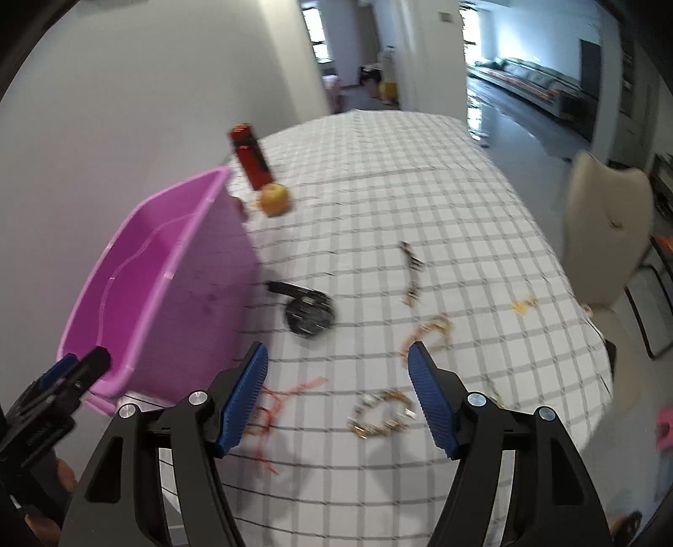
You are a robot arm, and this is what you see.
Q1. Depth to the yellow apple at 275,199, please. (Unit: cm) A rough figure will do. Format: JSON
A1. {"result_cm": 51}

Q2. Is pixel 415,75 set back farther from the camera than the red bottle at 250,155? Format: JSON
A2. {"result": true}

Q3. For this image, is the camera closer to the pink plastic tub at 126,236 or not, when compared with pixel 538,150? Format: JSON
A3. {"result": true}

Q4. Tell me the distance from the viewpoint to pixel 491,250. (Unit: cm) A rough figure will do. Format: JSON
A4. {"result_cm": 38}

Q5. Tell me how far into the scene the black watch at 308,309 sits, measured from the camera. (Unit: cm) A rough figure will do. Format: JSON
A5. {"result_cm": 32}

